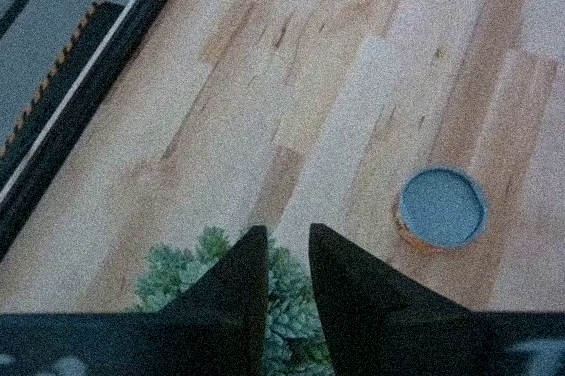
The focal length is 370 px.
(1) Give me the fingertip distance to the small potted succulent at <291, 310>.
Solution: approximately 9.6 centimetres
